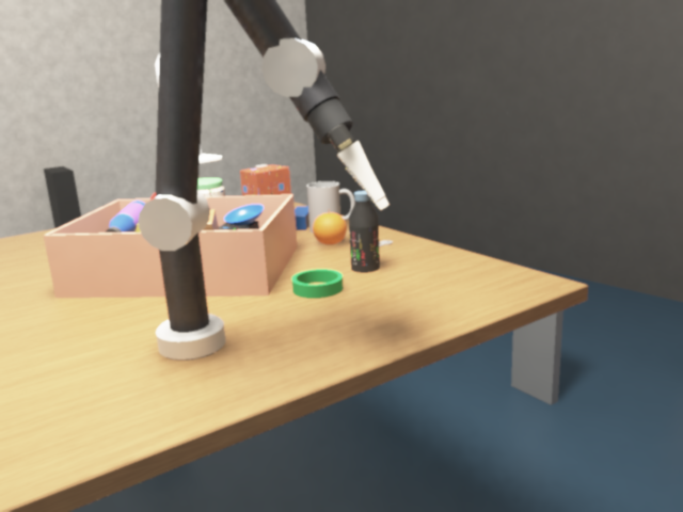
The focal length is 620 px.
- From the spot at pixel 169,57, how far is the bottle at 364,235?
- Taking depth into account, the spot at pixel 169,57 and the bottle at 364,235 are 1.7 feet apart.
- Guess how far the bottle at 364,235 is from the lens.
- The depth of the bottle at 364,235 is 3.8 feet.
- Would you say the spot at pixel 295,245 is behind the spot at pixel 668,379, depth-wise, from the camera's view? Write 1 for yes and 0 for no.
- 0
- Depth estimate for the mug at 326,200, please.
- The estimated depth of the mug at 326,200 from the camera is 4.8 feet.
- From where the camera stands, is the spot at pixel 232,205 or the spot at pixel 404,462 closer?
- Weighing the spot at pixel 232,205 against the spot at pixel 404,462 for camera distance, the nearer is the spot at pixel 232,205.
